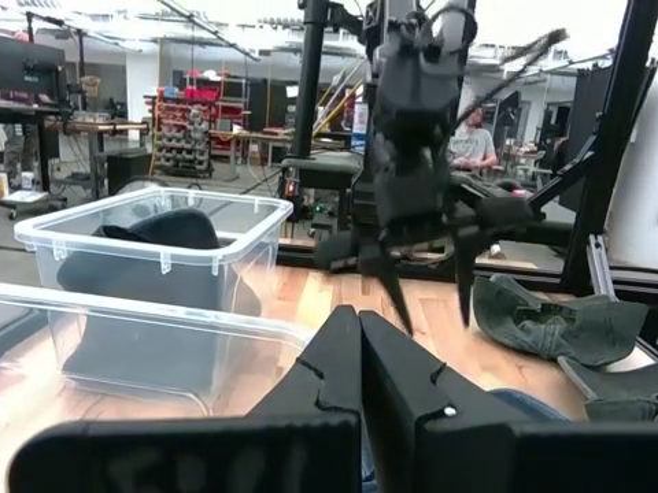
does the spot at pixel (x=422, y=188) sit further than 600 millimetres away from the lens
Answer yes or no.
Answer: no
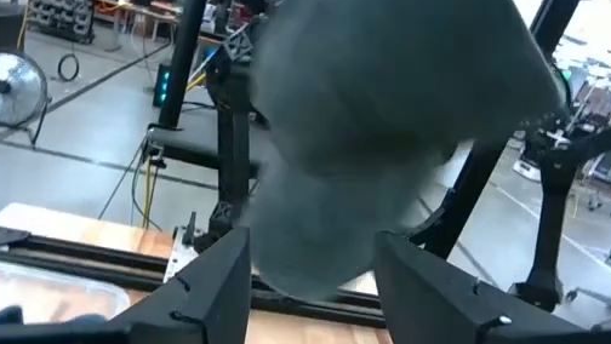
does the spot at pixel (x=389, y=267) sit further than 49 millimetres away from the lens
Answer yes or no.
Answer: yes
